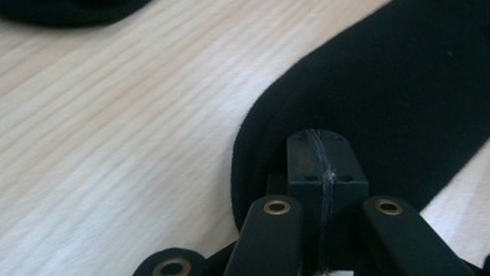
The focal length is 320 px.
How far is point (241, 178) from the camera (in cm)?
9.6
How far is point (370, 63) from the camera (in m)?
0.125
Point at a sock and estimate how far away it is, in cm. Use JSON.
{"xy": [415, 84], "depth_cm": 12.4}
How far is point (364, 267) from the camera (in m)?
0.074
